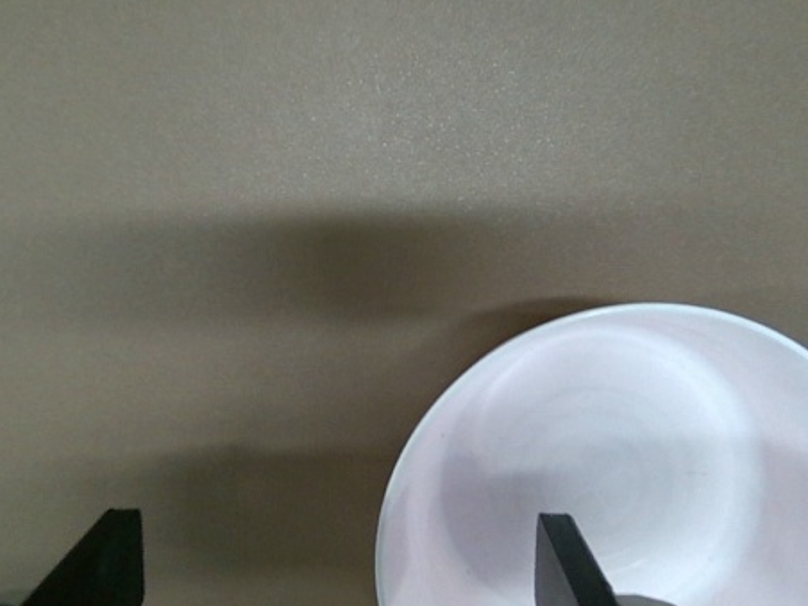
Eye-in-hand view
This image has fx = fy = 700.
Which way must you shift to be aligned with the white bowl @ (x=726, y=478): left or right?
right
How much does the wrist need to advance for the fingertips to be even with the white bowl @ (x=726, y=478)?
approximately 34 millimetres
